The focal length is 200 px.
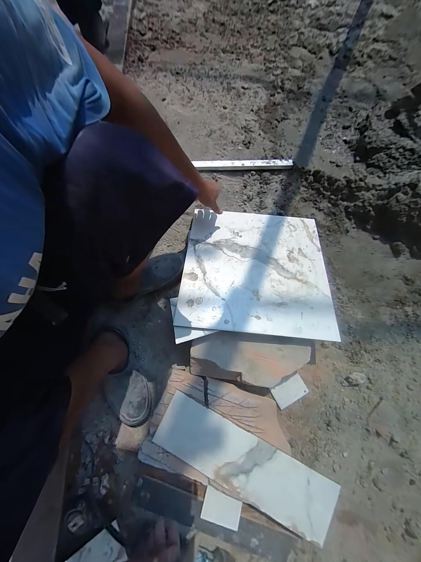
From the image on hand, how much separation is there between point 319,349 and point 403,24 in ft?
4.933

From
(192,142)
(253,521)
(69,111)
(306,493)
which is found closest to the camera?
(69,111)

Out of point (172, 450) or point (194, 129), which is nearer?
point (172, 450)

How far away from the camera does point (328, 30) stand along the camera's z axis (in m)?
0.905

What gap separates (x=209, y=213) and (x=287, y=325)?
1.389 ft

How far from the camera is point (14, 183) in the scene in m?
0.167

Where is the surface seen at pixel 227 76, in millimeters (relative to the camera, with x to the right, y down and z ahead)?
(70, -840, 812)

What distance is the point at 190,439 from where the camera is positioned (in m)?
0.456

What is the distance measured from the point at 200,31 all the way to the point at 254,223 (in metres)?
1.035

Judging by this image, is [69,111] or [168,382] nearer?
[69,111]

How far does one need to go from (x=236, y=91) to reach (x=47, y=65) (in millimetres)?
846

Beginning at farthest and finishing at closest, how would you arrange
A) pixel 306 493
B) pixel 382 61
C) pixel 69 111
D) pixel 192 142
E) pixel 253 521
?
pixel 382 61, pixel 192 142, pixel 253 521, pixel 306 493, pixel 69 111

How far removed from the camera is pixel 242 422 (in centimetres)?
46.0

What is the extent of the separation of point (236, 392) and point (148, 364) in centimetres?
27.0

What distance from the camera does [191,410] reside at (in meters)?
0.471

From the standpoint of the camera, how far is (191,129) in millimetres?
724

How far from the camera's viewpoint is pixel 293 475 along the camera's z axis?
43.0 centimetres

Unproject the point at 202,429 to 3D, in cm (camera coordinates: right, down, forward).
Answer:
(-1.8, 34.4, 45.8)

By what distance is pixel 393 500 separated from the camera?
19.41 inches

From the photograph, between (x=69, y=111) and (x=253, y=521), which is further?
(x=253, y=521)

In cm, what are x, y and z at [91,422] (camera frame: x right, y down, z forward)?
(-31.4, 37.1, 51.9)

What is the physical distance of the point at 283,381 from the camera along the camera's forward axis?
532mm

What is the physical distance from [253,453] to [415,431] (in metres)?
0.451
